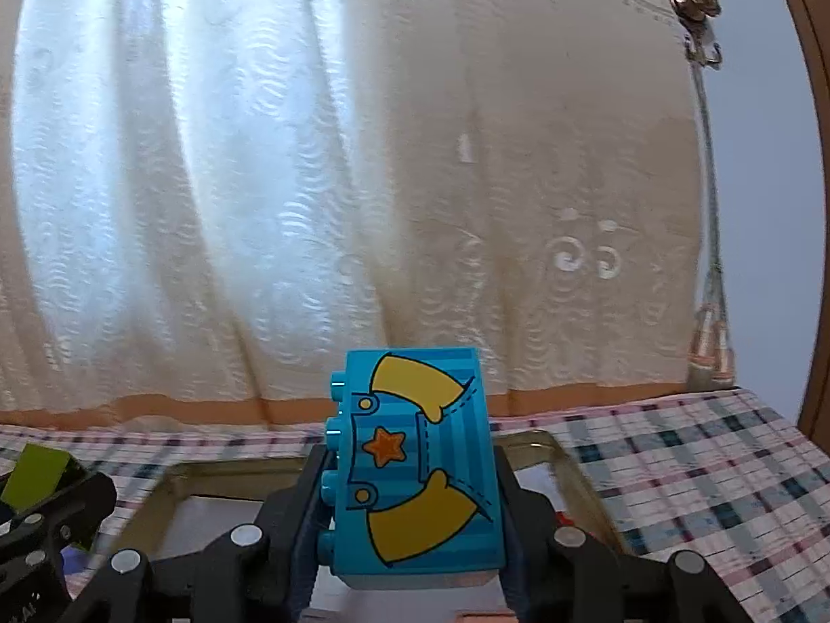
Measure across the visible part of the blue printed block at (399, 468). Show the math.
Physical size ≈ 4.2 cm
Endpoints: (324, 470), (495, 467)
Size in pixels = √((495 - 324)² + (470 - 467)²) = 171 px
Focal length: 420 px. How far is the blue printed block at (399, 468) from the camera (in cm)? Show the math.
Depth = focal length × physical size / size in pixels = 420 × 4.2 / 171 = 10.3 cm
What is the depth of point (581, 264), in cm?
33.1
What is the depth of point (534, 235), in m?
0.326
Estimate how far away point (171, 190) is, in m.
0.316
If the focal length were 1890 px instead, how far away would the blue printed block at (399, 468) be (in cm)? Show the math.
Depth = focal length × physical size / size in pixels = 1890 × 4.2 / 171 = 46.4 cm
